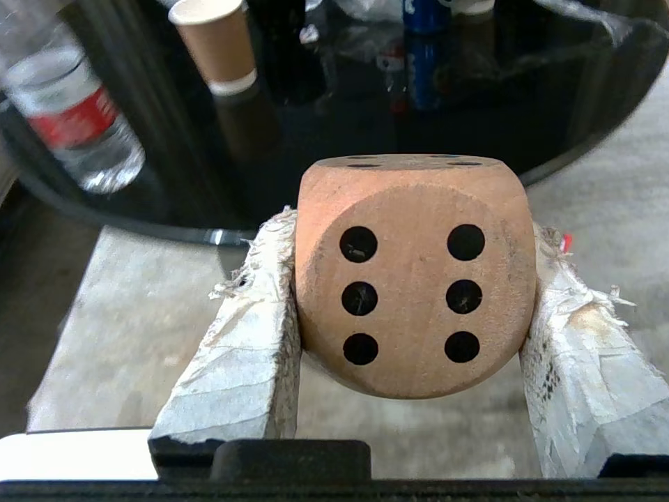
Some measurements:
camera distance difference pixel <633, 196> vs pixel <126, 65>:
248 millimetres
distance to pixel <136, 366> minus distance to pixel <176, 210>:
401 millimetres
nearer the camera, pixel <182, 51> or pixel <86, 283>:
Pixel <182, 51>
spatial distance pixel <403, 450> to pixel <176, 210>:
486 millimetres
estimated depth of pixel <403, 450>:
671 millimetres
